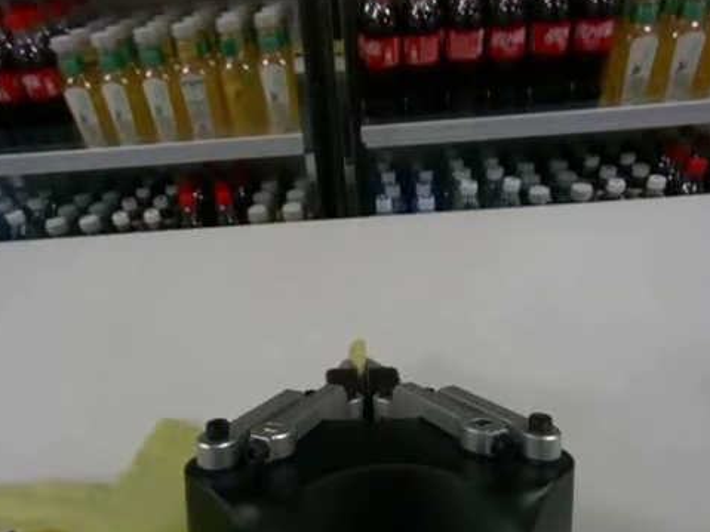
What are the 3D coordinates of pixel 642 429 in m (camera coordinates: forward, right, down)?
(0.225, 0.132, 0.075)

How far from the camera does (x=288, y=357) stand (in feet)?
0.927

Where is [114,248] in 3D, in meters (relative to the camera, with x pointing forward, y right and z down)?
(0.409, -0.202, -0.015)

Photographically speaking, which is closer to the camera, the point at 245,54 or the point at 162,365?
the point at 162,365

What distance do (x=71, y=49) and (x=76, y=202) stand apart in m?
0.369

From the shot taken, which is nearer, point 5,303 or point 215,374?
point 215,374

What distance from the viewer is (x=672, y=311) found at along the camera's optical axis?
0.959 ft

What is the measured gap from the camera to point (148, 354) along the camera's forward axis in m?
0.294

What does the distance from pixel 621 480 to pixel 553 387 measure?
0.179 ft

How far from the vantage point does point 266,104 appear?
882 millimetres

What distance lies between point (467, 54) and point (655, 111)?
33.5 centimetres

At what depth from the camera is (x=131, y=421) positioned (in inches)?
9.88

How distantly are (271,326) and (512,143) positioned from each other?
0.917 meters

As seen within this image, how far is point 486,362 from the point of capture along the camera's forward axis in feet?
0.882

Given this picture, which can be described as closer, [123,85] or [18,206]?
[123,85]

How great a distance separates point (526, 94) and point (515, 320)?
0.690 m

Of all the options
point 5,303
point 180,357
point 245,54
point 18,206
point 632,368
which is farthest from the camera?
point 18,206

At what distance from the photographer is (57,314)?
33.5 centimetres

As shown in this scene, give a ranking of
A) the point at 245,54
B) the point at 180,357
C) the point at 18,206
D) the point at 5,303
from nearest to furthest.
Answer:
the point at 180,357
the point at 5,303
the point at 245,54
the point at 18,206

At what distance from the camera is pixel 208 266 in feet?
1.232

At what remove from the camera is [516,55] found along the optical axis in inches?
32.51

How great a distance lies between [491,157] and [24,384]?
94.3 cm

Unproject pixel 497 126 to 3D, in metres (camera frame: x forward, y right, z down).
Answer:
(0.859, 0.247, -0.242)
